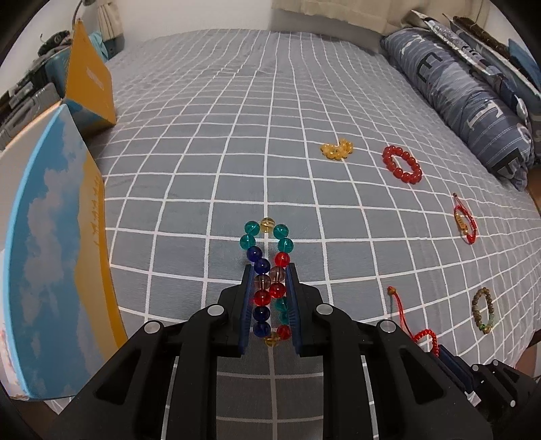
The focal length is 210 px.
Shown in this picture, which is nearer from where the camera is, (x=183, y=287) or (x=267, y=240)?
(x=183, y=287)

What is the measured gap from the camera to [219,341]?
2.51 inches

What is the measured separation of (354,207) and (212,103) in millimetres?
297

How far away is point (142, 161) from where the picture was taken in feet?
0.711

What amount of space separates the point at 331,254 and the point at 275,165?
11.7 cm

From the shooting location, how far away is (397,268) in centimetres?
17.0

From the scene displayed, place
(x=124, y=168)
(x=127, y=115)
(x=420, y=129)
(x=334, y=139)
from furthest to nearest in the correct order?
(x=420, y=129)
(x=127, y=115)
(x=334, y=139)
(x=124, y=168)

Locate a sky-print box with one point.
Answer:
[51,244]

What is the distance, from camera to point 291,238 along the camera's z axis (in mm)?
180

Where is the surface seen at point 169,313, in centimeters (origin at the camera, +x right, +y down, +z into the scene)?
(-7.8, 7.2, 13.9)

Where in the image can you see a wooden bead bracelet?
(484, 310)

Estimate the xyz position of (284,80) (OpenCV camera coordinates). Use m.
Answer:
(0.038, -0.344, 0.420)

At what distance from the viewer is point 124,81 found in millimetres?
439

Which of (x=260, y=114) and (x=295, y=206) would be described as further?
(x=260, y=114)

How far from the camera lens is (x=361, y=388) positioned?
0.039 m

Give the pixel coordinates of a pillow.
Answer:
(456, 88)

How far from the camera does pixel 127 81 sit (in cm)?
43.4

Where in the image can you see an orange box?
(90, 78)

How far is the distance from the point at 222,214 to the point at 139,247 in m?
0.085

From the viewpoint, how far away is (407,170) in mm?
257

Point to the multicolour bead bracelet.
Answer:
(267, 267)

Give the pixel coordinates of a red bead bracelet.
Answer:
(402, 165)

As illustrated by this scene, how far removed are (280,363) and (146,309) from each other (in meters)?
0.113
